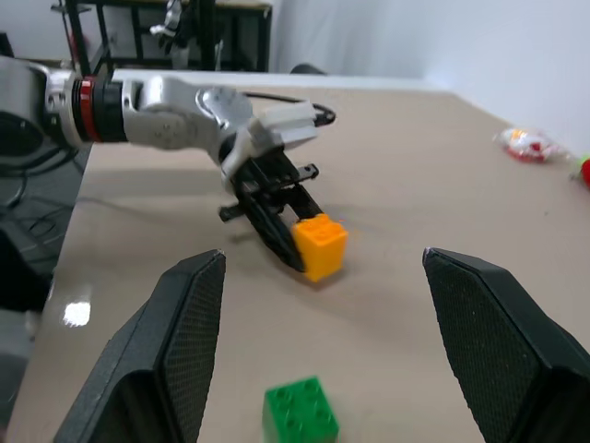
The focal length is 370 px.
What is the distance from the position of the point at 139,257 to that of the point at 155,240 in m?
0.025

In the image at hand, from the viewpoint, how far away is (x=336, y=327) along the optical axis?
0.870 ft

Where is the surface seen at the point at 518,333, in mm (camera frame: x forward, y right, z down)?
(64, 41, 20)

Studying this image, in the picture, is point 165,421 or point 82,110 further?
point 82,110

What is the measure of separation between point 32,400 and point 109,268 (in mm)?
111

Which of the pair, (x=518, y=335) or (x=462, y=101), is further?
(x=462, y=101)

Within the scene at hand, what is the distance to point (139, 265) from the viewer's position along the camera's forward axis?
0.994 ft

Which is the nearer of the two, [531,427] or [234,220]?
[531,427]

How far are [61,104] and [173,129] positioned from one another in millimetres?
96

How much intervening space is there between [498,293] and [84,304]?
280 mm

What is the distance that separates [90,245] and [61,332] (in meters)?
0.093

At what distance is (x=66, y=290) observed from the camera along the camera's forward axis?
10.89 inches

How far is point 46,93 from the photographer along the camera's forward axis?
0.311 m

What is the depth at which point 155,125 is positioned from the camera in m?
0.329

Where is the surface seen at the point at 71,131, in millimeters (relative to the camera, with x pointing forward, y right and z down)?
(324, -197, -81)

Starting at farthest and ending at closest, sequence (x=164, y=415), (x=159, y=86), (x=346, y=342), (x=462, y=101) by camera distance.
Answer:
1. (x=462, y=101)
2. (x=159, y=86)
3. (x=346, y=342)
4. (x=164, y=415)

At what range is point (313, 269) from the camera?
0.296m

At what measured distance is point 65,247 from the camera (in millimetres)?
314

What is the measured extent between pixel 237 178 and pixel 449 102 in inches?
26.85

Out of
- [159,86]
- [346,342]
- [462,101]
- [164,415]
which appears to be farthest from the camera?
[462,101]

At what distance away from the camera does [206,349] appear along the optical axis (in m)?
0.082

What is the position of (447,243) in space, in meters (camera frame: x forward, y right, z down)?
(0.370, 0.161, 0.023)

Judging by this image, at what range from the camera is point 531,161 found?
59.2cm
